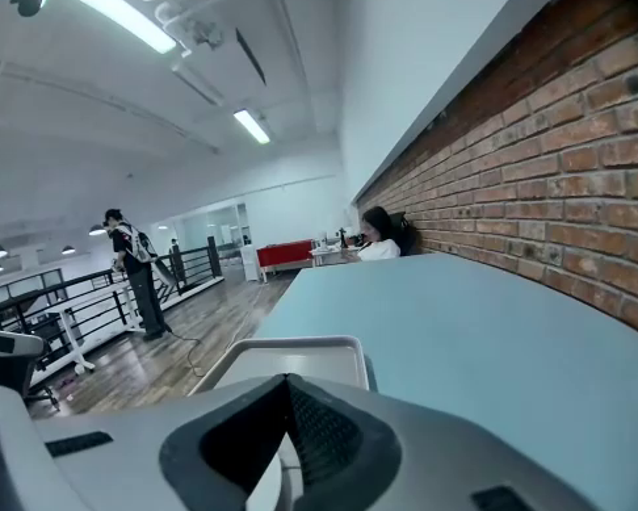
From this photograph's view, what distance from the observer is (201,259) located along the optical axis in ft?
14.499

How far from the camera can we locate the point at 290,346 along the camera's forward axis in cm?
32.5

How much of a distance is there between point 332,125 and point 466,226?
3.879 m

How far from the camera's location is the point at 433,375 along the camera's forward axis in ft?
0.777

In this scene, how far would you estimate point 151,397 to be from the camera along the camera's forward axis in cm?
93.1

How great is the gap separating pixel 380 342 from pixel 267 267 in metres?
4.024

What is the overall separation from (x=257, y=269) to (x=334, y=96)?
142.01 inches

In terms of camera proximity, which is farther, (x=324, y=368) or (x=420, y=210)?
(x=420, y=210)

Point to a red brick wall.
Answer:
(553,188)

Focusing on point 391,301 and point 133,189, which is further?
point 133,189

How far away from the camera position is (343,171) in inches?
163.32

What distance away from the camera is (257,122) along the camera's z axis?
2.861 metres

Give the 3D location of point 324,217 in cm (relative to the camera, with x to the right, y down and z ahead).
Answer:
(13.3, -81.7, 427.9)

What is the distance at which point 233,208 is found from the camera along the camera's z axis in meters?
4.777

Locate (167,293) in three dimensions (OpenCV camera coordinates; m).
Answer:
(-2.895, 0.677, 3.106)

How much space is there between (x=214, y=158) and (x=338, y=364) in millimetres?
5370

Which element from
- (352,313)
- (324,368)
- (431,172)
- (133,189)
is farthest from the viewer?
(133,189)

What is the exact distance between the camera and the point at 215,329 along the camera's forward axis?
204.7 centimetres
